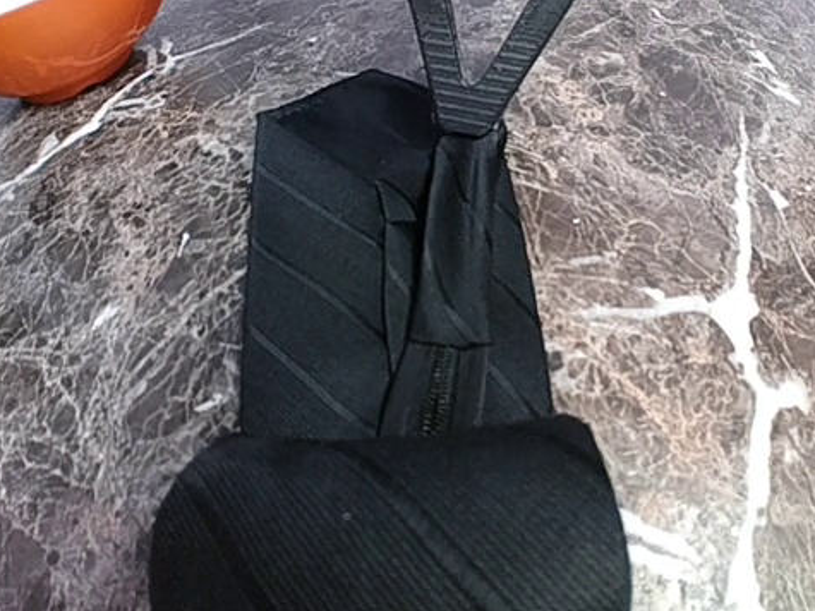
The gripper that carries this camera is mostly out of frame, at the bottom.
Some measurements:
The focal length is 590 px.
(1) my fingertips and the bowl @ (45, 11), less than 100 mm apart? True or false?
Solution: false
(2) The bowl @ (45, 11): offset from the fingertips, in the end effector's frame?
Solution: left 112 mm, up 106 mm, forward 103 mm
